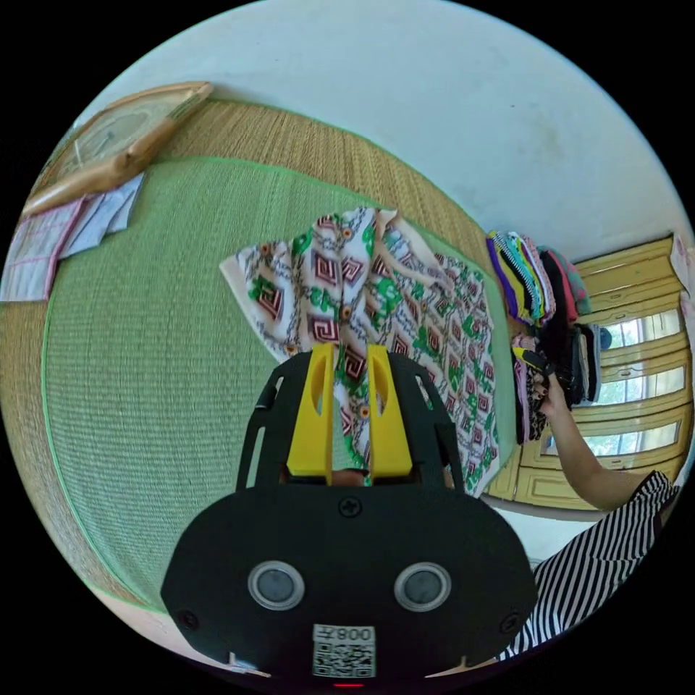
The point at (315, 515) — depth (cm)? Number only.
4.5
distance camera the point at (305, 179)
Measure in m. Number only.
0.306
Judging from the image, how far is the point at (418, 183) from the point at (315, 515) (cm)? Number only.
86.0
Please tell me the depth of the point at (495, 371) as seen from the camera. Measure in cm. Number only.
65.2
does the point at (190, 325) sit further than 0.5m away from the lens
no
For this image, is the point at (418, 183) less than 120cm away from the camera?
yes
